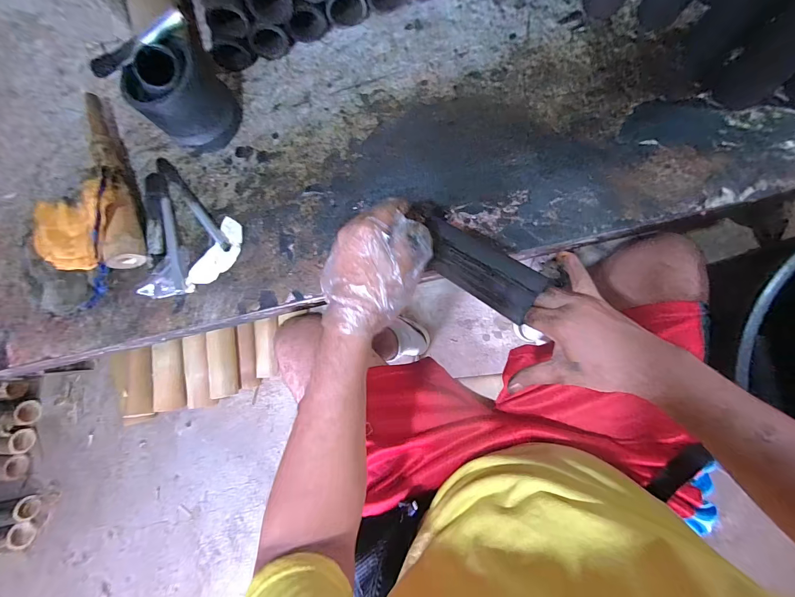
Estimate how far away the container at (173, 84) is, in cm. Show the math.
Edges: (138, 52), (229, 142)
True size ≈ 16.9 cm
Size in the image = √((229 - 138)² + (142 - 52)²) = 128 px
Focal length ≈ 340 px
Distance from the camera = focal length × true size / size in the image = 340 × 16.9 / 128 = 44.9 cm
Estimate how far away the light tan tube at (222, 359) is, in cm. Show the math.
Edges: (221, 329), (225, 397)
True size ≈ 18.6 cm
Size in the image = √((225 - 221)² + (397 - 329)²) = 68 px
Distance from the camera = focal length × true size / size in the image = 340 × 18.6 / 68 = 93.0 cm
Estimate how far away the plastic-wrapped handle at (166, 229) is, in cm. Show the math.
Edges: (146, 176), (169, 297)
True size ≈ 17.7 cm
Size in the image = √((169 - 146)² + (297 - 176)²) = 123 px
Distance from the camera = focal length × true size / size in the image = 340 × 17.7 / 123 = 48.9 cm
